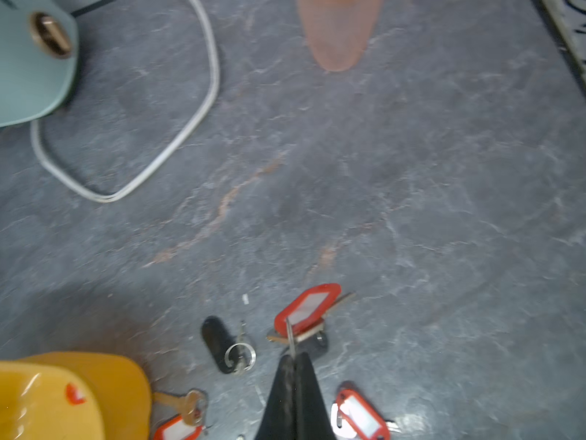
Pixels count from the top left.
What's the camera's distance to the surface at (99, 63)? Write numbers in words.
thirty-one centimetres
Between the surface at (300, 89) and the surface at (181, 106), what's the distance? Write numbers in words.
fourteen centimetres
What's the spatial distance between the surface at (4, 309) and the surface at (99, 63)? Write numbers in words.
twenty-nine centimetres
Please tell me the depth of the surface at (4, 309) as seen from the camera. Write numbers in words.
twenty-seven centimetres
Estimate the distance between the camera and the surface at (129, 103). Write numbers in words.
twenty-nine centimetres
